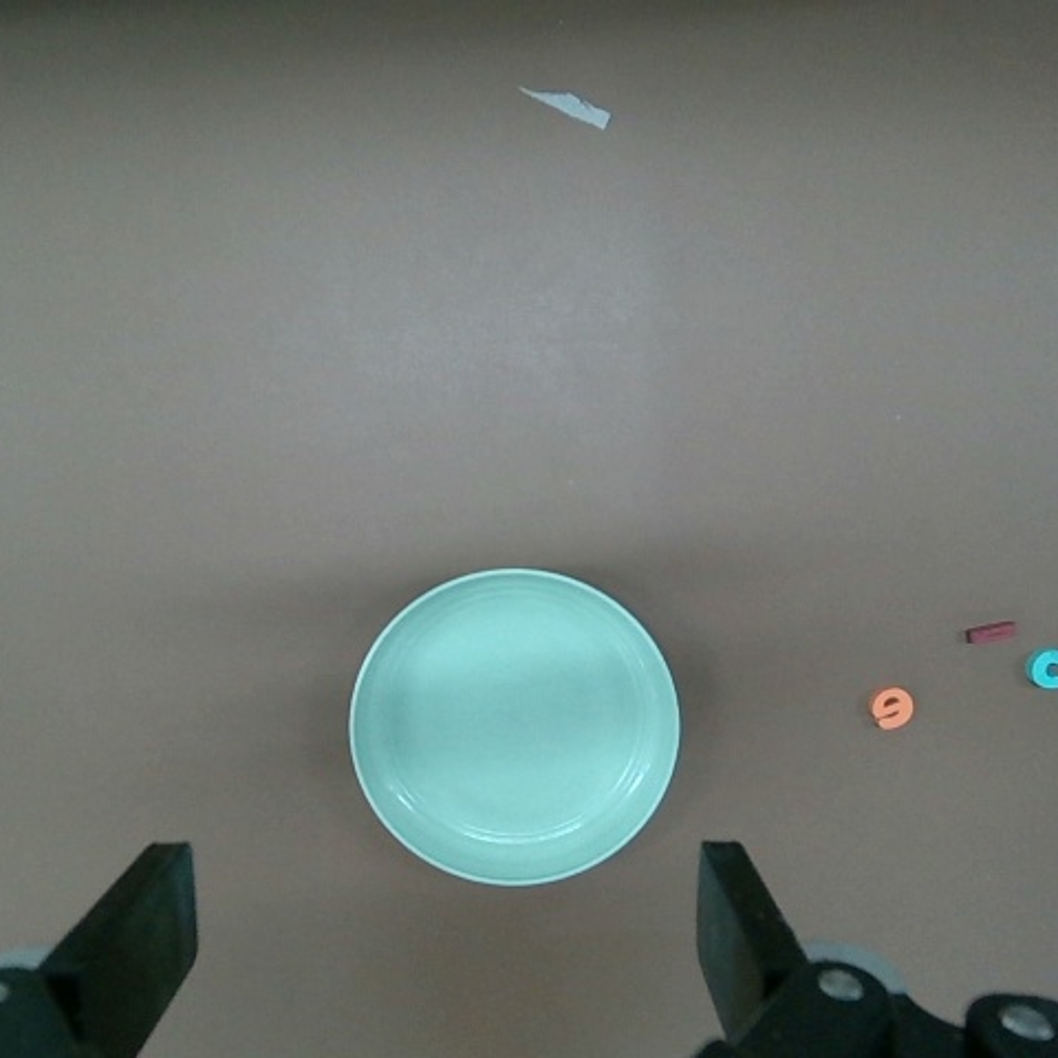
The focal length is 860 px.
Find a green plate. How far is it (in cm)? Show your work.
Location: (512, 717)
Edges: (351, 727), (677, 727)
Span in pixels = 677 - 351 = 326 px
Real span ~ 19.6 cm
Depth = focal length * real span / span in pixels = 860 * 19.6 / 326 = 51.7 cm
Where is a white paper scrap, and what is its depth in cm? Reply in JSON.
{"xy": [563, 100], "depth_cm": 49.0}
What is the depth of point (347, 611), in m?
0.527
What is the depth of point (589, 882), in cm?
54.9
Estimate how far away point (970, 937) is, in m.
0.556
